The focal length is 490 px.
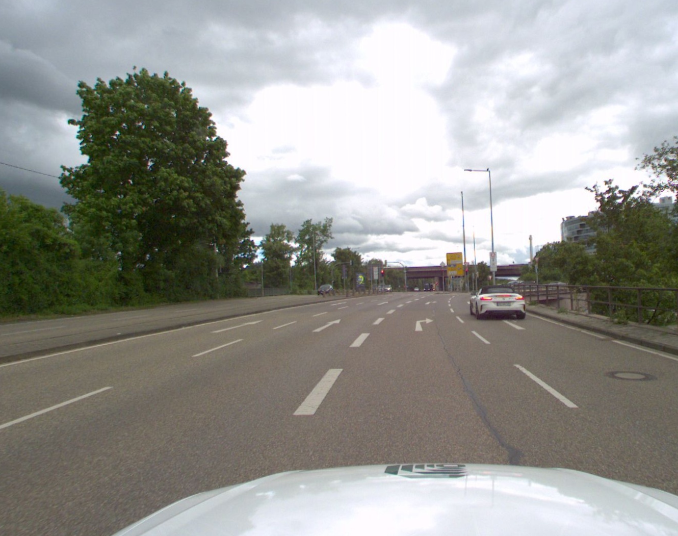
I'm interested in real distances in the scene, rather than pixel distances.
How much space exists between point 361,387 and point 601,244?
1650 cm

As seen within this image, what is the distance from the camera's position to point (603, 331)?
12381 mm

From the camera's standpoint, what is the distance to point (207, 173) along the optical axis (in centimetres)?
3479

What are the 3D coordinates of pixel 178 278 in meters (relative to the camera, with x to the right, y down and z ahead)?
(-12.22, 0.82, 41.63)

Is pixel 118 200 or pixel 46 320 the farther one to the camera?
pixel 118 200

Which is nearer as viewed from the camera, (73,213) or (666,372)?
(666,372)

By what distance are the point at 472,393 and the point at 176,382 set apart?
4656mm

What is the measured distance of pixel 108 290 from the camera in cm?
3231

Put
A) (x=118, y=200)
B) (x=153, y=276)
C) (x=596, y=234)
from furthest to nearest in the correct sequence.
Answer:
(x=153, y=276) > (x=118, y=200) > (x=596, y=234)

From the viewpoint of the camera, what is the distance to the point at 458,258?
68.2 metres

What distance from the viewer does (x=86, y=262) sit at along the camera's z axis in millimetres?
31609

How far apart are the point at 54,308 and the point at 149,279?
10.6m

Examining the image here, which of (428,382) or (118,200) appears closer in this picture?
(428,382)

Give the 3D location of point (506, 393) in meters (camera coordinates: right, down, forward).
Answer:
(2.27, 1.67, 6.34)

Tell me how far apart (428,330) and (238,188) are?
25962 mm

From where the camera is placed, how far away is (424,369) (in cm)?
821

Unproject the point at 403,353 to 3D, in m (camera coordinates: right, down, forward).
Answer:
(1.39, 1.75, 10.10)

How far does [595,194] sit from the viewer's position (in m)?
21.0

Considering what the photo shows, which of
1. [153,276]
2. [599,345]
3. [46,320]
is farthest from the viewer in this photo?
[153,276]

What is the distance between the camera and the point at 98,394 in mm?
7537

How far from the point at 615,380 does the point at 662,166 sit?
640 cm

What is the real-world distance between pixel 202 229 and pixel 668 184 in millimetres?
30157

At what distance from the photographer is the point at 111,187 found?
37.5 meters
